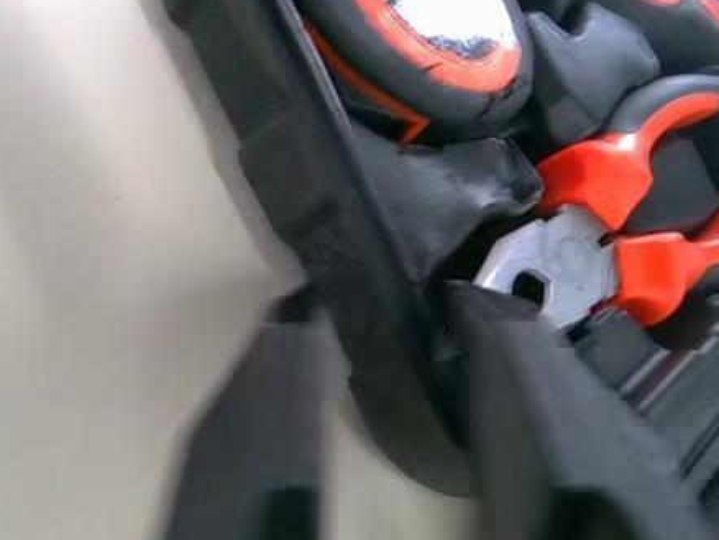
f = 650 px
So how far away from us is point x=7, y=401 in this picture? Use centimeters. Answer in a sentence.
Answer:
Seen from the camera, point x=7, y=401 lies at a depth of 9 cm.
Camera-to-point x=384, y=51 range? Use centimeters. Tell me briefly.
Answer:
The camera is separated from point x=384, y=51 by 10 cm.
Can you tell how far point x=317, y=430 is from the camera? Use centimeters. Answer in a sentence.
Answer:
The distance from the camera to point x=317, y=430 comes out to 7 cm.
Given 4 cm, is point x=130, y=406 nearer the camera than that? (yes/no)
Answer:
no
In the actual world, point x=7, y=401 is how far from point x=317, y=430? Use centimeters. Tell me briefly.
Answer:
The distance of point x=7, y=401 from point x=317, y=430 is about 5 cm.
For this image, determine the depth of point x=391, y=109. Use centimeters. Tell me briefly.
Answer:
Point x=391, y=109 is at a depth of 11 cm.
